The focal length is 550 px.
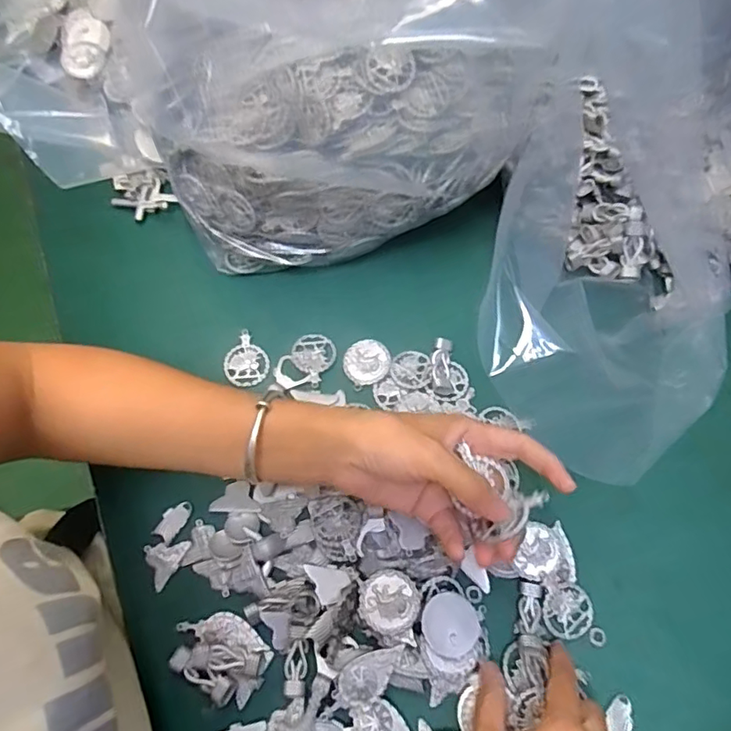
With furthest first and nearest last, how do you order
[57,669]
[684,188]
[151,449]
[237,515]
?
[684,188] → [237,515] → [151,449] → [57,669]

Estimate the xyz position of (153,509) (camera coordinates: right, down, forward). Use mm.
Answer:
(-150, 102, 388)

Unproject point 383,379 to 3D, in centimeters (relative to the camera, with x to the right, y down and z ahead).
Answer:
(1.4, 1.1, 42.5)

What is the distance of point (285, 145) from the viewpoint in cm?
38.5

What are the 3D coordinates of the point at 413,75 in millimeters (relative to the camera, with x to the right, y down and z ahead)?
(34, -204, 386)

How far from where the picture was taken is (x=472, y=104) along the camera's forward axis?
0.41 m

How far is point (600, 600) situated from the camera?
37.4 cm

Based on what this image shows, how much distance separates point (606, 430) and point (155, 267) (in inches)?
14.83

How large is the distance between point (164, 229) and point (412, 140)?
0.768 ft

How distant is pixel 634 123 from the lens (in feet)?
1.44

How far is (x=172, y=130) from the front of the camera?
0.38 metres

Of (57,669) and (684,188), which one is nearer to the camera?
(57,669)

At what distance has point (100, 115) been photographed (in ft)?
1.57

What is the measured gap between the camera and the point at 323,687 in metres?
0.34

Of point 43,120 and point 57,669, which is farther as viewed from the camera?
point 43,120

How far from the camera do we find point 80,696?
22.7 centimetres

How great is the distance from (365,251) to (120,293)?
0.21 metres

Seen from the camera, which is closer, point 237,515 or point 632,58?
point 237,515

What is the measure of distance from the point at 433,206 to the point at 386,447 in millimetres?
194

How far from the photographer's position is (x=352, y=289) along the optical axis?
1.531 ft

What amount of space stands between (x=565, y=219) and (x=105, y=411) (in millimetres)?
364

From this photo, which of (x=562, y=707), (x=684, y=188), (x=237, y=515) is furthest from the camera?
(x=684, y=188)

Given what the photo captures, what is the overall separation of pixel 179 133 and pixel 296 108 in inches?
3.26
